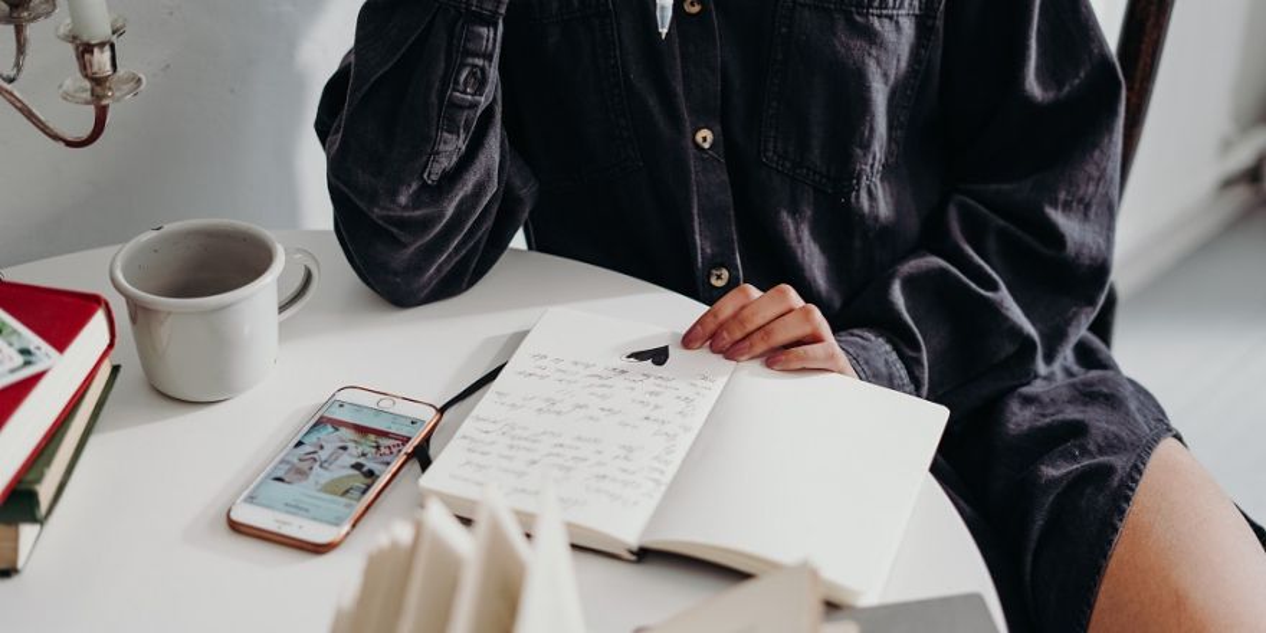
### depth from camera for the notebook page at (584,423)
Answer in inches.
Roughly 42.6 inches.

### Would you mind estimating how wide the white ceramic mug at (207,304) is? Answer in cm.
10.5 centimeters wide.

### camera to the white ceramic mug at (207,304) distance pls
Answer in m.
Looks like 1.069 meters.

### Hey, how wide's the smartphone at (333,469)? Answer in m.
It's about 0.058 meters across.

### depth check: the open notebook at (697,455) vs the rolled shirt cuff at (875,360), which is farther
It's the rolled shirt cuff.

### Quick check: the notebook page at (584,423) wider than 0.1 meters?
yes

